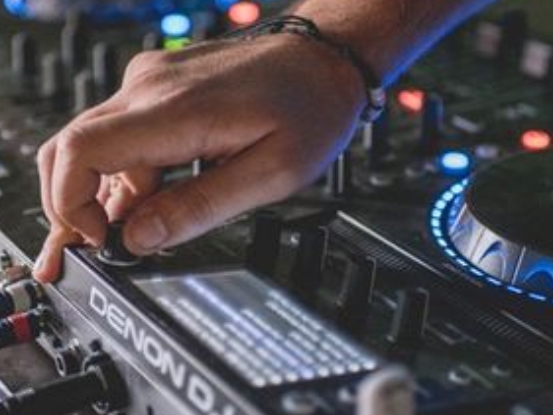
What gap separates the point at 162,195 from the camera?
737mm

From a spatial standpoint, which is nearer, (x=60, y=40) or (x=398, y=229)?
(x=398, y=229)

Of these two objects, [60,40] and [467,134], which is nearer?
[467,134]

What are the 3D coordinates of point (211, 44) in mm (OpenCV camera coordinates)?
(-44, -110, 827)

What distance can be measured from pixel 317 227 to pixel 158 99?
126 mm

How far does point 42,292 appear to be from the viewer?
789 millimetres

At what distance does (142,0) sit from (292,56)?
522 millimetres

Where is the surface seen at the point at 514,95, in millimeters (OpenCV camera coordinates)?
(206, -97, 1073)

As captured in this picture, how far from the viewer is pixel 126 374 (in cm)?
71

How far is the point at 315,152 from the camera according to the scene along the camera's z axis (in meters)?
0.79

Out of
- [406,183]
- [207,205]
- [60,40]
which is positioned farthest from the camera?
[60,40]

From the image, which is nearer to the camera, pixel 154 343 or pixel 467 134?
pixel 154 343

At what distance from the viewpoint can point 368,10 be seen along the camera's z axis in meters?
0.85

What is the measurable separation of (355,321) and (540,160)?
0.74ft

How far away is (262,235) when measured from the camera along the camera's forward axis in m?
0.76

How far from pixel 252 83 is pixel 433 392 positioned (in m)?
0.23

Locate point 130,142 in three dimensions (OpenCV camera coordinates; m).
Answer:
(-0.09, -0.04, 0.73)

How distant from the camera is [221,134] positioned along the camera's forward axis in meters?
0.75

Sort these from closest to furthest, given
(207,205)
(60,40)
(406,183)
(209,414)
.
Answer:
(209,414) → (207,205) → (406,183) → (60,40)

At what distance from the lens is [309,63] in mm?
800

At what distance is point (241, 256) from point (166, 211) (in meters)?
0.06

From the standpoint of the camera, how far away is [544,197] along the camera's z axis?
81cm
